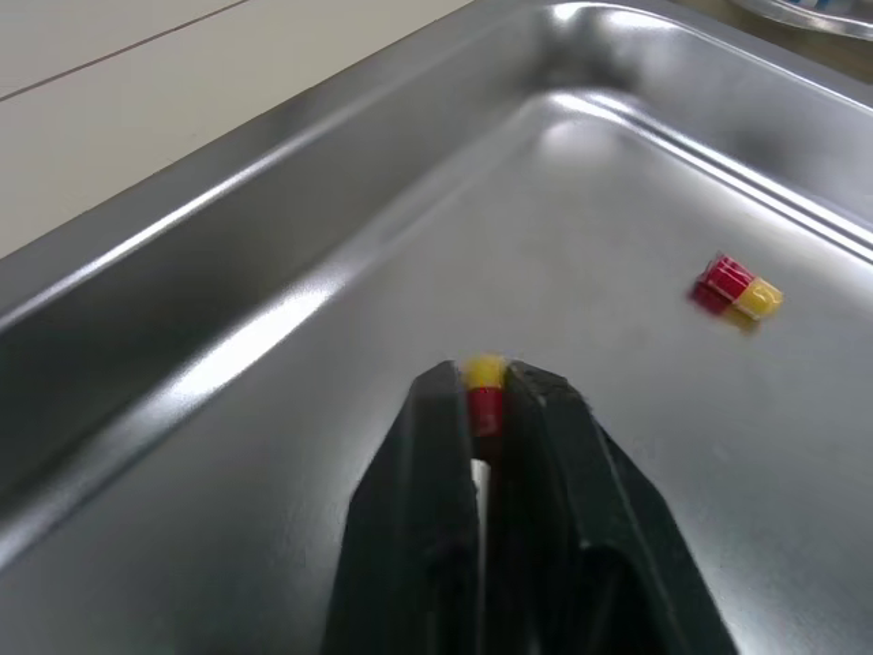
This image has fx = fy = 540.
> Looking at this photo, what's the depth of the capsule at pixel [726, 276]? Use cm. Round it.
12 cm
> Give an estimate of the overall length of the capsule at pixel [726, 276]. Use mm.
17 mm
